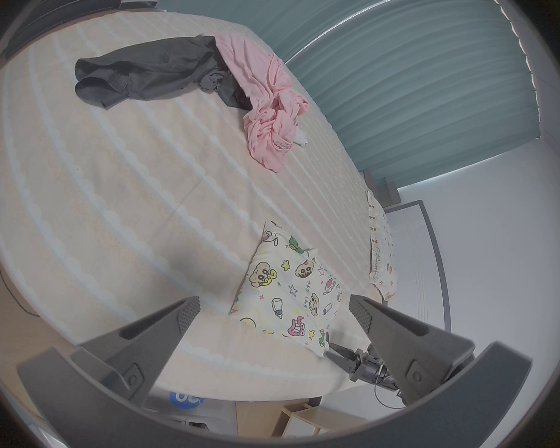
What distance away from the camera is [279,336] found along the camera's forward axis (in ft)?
0.93

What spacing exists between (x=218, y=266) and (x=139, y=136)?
0.25m

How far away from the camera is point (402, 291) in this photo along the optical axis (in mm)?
924

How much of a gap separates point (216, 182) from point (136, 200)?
13.8cm

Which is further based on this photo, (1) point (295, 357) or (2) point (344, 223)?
(2) point (344, 223)

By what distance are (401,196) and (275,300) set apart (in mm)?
1815

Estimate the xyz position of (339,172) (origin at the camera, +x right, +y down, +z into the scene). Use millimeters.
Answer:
(319, -274, 812)

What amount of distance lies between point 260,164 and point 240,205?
130 millimetres

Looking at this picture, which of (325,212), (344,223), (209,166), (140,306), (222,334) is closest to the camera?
(140,306)

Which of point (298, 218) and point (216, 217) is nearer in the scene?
point (216, 217)

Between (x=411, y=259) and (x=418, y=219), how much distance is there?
0.40 metres

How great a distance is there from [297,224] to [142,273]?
34.2 cm

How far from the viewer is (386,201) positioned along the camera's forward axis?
1484 mm

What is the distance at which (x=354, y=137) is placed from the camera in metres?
1.33

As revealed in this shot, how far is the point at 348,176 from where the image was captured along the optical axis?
954 millimetres

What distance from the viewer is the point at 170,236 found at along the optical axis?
19.5cm

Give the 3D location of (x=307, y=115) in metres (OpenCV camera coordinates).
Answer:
(0.151, -0.576, 0.741)

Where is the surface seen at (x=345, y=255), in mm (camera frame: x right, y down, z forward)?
(256, 123, 599)

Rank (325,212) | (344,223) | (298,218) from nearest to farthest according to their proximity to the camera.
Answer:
1. (298,218)
2. (325,212)
3. (344,223)

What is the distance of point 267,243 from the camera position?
289mm

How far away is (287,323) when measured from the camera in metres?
0.26

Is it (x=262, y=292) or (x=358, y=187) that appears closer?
(x=262, y=292)

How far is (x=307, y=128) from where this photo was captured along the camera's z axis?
0.66m
